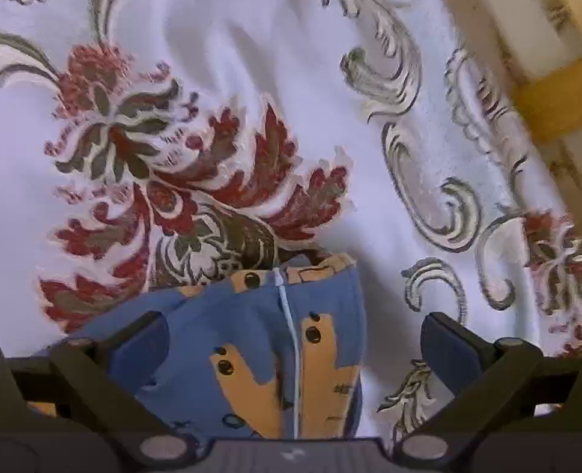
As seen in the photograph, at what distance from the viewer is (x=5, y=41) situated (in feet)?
0.507

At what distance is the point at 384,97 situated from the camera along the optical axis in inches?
9.03

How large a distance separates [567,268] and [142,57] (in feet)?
0.850

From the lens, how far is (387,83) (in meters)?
0.233

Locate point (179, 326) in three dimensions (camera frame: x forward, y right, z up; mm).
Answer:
(189, -49, -40)

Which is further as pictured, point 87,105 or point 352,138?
point 352,138

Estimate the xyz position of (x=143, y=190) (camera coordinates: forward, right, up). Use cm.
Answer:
(19.2, -6.6, 2.0)

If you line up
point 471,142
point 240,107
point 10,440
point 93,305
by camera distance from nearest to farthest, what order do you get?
1. point 10,440
2. point 93,305
3. point 240,107
4. point 471,142

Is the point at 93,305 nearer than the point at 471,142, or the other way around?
the point at 93,305

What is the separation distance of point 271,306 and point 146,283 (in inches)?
2.20

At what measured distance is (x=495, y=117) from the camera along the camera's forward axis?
0.858ft

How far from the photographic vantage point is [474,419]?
0.067 metres

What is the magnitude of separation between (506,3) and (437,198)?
202 millimetres

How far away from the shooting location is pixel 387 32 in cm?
23.7

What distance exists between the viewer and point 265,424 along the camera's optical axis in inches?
7.66

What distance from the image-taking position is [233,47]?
0.197 metres

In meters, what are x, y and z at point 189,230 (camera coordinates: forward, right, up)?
(0.201, -0.047, 0.002)

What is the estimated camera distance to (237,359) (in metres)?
0.193

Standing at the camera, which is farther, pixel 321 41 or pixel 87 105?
pixel 321 41

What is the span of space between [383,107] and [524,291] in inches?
4.92

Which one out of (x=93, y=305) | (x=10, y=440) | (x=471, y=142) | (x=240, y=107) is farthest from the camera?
(x=471, y=142)

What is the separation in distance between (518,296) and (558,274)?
0.046 m

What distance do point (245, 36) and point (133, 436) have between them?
0.189 m
